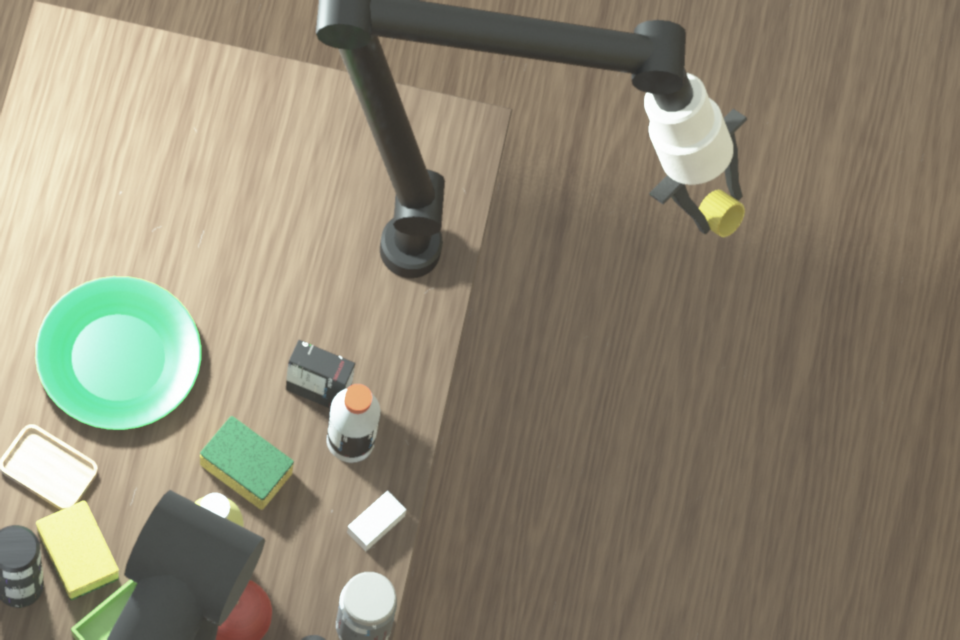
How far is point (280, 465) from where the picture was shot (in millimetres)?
3493

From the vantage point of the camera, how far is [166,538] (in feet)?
9.264

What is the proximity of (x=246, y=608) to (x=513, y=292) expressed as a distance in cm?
118.9

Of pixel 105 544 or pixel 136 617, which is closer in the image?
pixel 136 617

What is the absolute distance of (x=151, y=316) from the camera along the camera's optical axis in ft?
11.738

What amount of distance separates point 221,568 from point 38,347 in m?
0.789

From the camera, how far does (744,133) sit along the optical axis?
4.622m

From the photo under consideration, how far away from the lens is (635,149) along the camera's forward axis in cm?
459.5

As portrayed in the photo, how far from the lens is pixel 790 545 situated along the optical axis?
4387 mm

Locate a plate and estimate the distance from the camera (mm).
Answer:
[118, 352], 3561 mm

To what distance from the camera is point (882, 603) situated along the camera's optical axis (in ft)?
14.328

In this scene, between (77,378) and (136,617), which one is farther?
(77,378)

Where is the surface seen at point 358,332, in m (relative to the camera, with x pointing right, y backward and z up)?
(-0.139, -3.603, -0.014)

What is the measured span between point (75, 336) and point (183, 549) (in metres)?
0.787

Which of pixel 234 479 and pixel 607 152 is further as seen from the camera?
pixel 607 152

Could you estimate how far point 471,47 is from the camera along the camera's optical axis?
316.1 centimetres

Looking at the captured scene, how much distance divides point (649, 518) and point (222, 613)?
5.299ft

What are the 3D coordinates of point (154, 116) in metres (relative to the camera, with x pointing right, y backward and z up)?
(-0.379, -3.681, 0.237)
